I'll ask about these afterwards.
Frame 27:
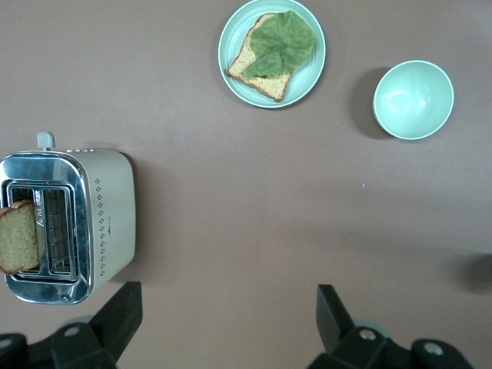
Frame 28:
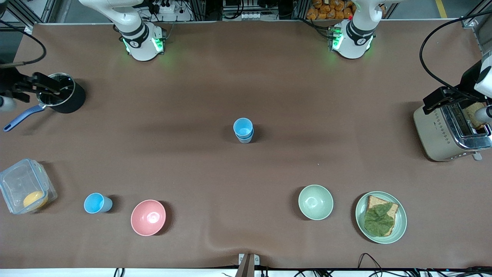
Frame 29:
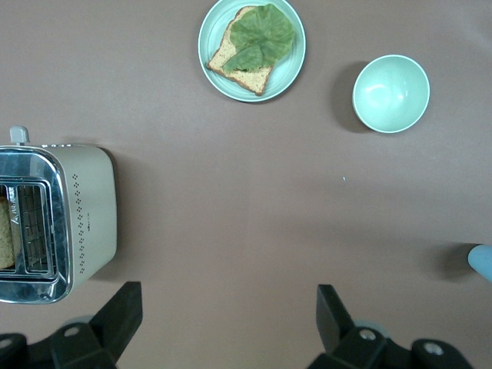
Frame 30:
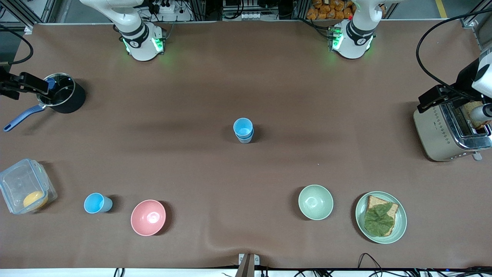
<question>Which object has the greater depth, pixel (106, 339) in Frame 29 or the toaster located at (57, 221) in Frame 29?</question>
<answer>The toaster located at (57, 221) in Frame 29</answer>
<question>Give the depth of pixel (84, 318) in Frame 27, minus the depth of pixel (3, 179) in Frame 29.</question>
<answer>23.2 cm</answer>
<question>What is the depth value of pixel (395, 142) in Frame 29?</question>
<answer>59.0 cm</answer>
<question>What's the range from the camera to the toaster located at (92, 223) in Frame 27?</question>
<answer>47.3 cm</answer>
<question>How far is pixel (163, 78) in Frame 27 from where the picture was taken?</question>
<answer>59.4 cm</answer>
